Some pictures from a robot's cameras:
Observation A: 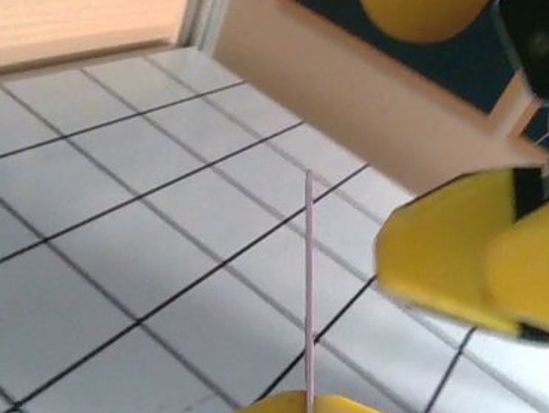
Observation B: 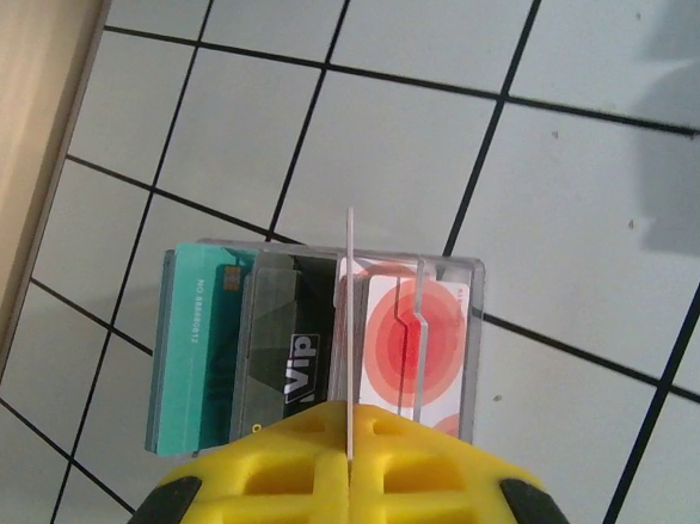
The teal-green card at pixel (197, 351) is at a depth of 20.1 cm.
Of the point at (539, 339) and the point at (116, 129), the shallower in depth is the point at (539, 339).
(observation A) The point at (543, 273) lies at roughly 12.5 cm from the camera.
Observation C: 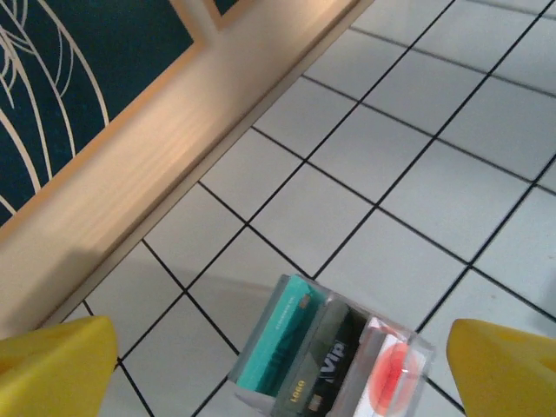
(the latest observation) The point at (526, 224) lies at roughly 30.0 cm from the camera.
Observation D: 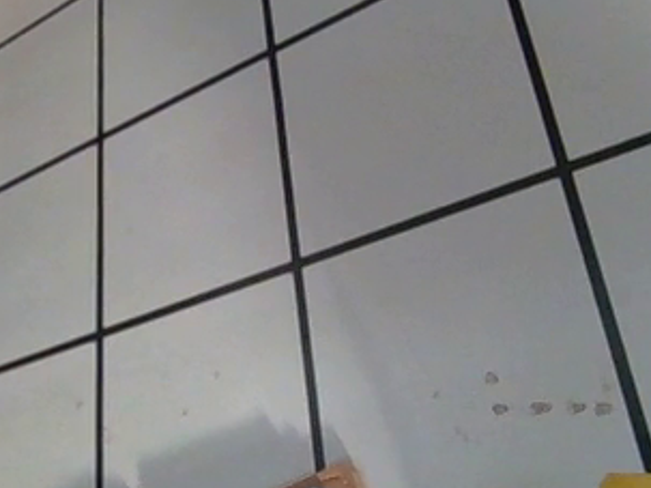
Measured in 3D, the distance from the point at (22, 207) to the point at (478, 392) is 25.6 cm.
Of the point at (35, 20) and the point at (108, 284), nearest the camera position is the point at (108, 284).
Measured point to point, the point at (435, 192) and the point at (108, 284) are 15.2 cm apart.
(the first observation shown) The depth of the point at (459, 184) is 19.8 cm.
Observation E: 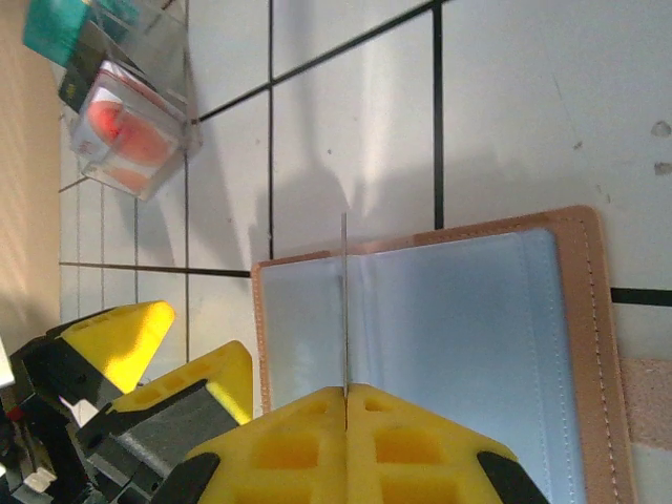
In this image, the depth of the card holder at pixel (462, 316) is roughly 13.3 cm.
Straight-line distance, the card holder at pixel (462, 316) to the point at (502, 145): 5.5 cm.
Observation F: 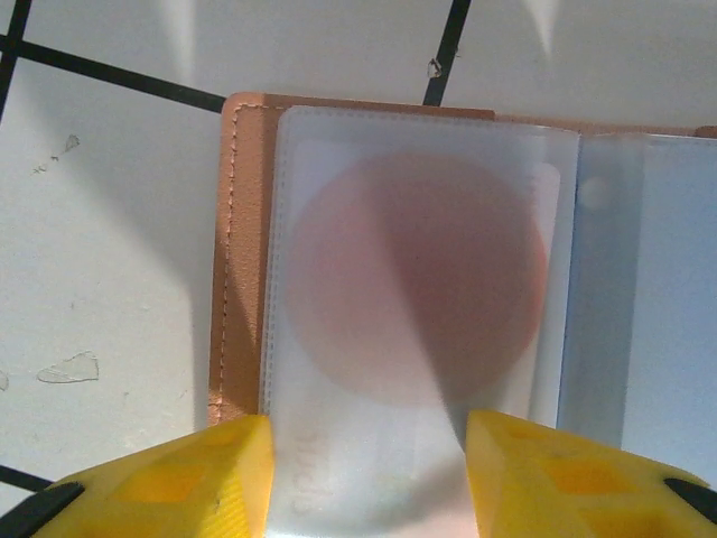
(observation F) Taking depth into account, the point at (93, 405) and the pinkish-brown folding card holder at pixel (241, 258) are 5.2 cm apart.
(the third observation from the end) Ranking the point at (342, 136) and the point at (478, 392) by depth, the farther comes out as the point at (342, 136).
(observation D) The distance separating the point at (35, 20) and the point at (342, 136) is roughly 23.8 cm.
